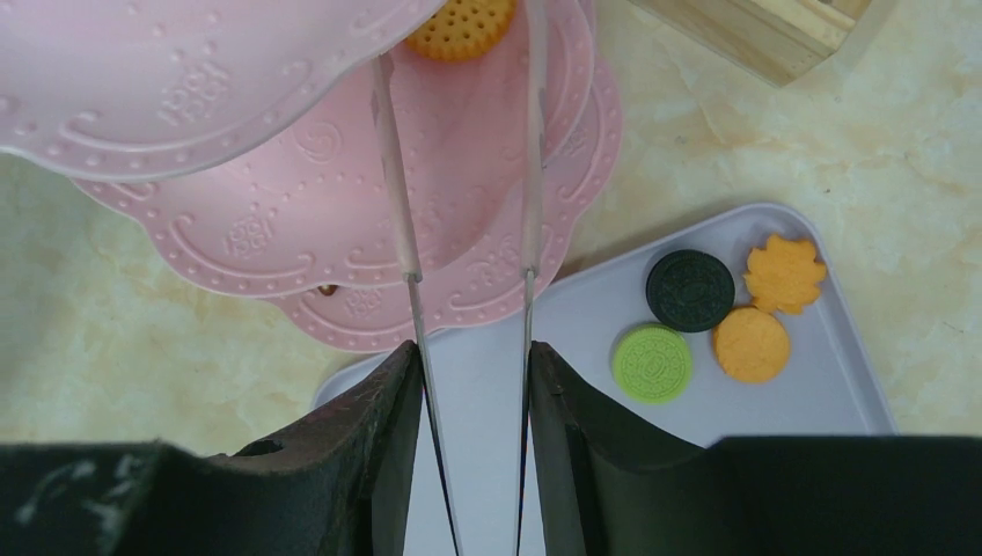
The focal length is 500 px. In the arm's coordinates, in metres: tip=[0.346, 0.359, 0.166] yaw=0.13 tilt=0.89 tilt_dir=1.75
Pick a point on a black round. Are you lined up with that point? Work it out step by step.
Black round: pixel (690, 290)
Spot straight below the gripper: (495, 323)
Error right in the image ≈ 0.107 m
Error up in the image ≈ 0.019 m
Image right, in the arm's axes = (cos(yaw), sin(yaw)) = (cos(0.13), sin(0.13)) = (0.992, 0.130)
Image up, in the arm's axes = (-sin(yaw), cos(yaw)) = (-0.130, 0.992)
Move = error right × image right + error up × image up = 0.107 × (0.992, 0.130) + 0.019 × (-0.130, 0.992) = (0.104, 0.033) m
Goal = tip + move = (0.346, 0.359) + (0.104, 0.033) = (0.450, 0.392) m
Length of the move = √(0.104² + 0.033²) = 0.109 m
Lined up (within 0.02 m)? 0.109 ≥ 0.02, so no
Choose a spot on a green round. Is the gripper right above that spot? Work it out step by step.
Green round: pixel (652, 356)
Spot straight below the gripper: (495, 323)
Error right in the image ≈ 0.087 m
Error up in the image ≈ -0.018 m
Image right, in the arm's axes = (cos(yaw), sin(yaw)) = (cos(0.13), sin(0.13)) = (0.992, 0.130)
Image up, in the arm's axes = (-sin(yaw), cos(yaw)) = (-0.130, 0.992)
Move = error right × image right + error up × image up = 0.087 × (0.992, 0.130) + (-0.018) × (-0.130, 0.992) = (0.089, -0.007) m
Goal = tip + move = (0.346, 0.359) + (0.089, -0.007) = (0.435, 0.352) m
Length of the move = √(0.089² + (-0.007)²) = 0.089 m
Lined up (within 0.02 m)? 0.089 ≥ 0.02, so no
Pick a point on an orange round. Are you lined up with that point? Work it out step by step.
Orange round: pixel (752, 342)
Spot straight below the gripper: (495, 323)
Error right in the image ≈ 0.143 m
Error up in the image ≈ -0.010 m
Image right, in the arm's axes = (cos(yaw), sin(yaw)) = (cos(0.13), sin(0.13)) = (0.992, 0.130)
Image up, in the arm's axes = (-sin(yaw), cos(yaw)) = (-0.130, 0.992)
Move = error right × image right + error up × image up = 0.143 × (0.992, 0.130) + (-0.010) × (-0.130, 0.992) = (0.143, 0.009) m
Goal = tip + move = (0.346, 0.359) + (0.143, 0.009) = (0.489, 0.368) m
Length of the move = √(0.143² + 0.009²) = 0.143 m
Lined up (within 0.02 m)? 0.143 ≥ 0.02, so no
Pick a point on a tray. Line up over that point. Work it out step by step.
Tray: pixel (823, 399)
Spot straight below the gripper: (495, 323)
Error right in the image ≈ 0.187 m
Error up in the image ≈ -0.044 m
Image right, in the arm's axes = (cos(yaw), sin(yaw)) = (cos(0.13), sin(0.13)) = (0.992, 0.130)
Image up, in the arm's axes = (-sin(yaw), cos(yaw)) = (-0.130, 0.992)
Move = error right × image right + error up × image up = 0.187 × (0.992, 0.130) + (-0.044) × (-0.130, 0.992) = (0.191, -0.019) m
Goal = tip + move = (0.346, 0.359) + (0.191, -0.019) = (0.537, 0.340) m
Length of the move = √(0.191² + (-0.019)²) = 0.192 m
Lined up to begin with (within 0.02 m)? 0.192 ≥ 0.02, so no
